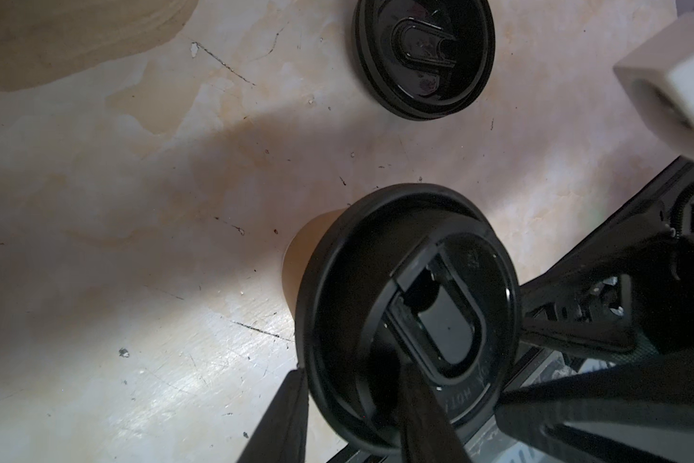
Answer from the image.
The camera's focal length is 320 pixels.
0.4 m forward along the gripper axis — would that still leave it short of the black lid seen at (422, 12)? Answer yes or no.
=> no
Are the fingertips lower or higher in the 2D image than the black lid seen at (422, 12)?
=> lower
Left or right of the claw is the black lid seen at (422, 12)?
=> right
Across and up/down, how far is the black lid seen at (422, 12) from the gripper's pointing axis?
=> 0.047 m to the right / 0.099 m up
